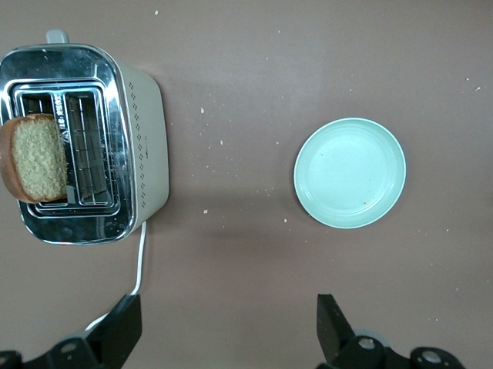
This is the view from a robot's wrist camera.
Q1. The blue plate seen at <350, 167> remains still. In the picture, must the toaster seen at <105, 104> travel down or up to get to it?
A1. Down

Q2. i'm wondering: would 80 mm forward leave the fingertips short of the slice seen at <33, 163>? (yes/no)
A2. Yes

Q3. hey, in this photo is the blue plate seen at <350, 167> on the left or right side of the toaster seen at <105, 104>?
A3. Right

